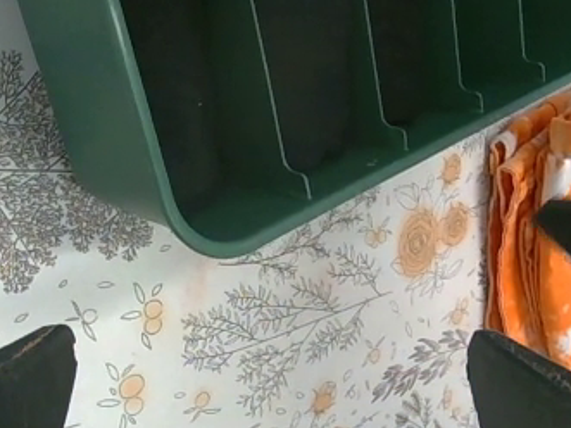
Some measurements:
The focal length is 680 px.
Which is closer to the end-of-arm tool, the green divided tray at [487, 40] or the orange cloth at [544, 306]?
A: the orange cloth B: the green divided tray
B: the green divided tray

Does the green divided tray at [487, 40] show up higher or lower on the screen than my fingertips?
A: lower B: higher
B: higher

